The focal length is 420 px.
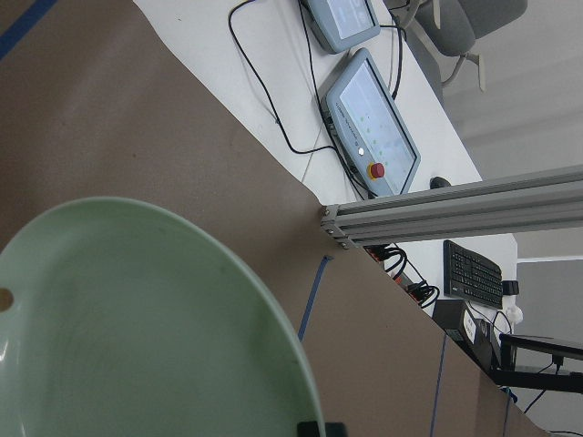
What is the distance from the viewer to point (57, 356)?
21.7cm

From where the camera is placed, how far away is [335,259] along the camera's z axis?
0.575m

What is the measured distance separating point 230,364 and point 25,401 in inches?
4.31

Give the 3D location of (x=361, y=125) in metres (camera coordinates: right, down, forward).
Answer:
(0.134, -0.186, 0.821)

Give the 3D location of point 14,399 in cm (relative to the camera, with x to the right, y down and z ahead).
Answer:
(-14.0, 9.0, 21.1)

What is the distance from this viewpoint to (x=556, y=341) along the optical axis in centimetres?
101.5

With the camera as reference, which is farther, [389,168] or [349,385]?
[389,168]

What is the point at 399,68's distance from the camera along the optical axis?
1.032 metres

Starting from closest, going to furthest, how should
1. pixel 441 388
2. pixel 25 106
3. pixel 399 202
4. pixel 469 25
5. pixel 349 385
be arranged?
pixel 25 106 < pixel 399 202 < pixel 349 385 < pixel 441 388 < pixel 469 25

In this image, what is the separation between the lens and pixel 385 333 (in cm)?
65.1

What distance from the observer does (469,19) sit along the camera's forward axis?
75.94 inches

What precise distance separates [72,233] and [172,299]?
0.062 m

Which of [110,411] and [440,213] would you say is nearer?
[110,411]

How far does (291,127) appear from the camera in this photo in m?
0.705

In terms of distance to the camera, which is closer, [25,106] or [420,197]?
[25,106]

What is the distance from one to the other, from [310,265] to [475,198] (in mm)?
209

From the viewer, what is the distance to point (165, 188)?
392mm

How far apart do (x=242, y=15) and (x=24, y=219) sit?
1.586ft

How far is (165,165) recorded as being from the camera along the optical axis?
1.296 ft

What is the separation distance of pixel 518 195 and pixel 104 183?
1.227 ft

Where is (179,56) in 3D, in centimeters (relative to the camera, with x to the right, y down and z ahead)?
(-14.6, -21.4, 55.2)

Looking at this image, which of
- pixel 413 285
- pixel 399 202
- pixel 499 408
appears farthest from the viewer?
pixel 499 408

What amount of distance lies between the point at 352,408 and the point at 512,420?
716 mm
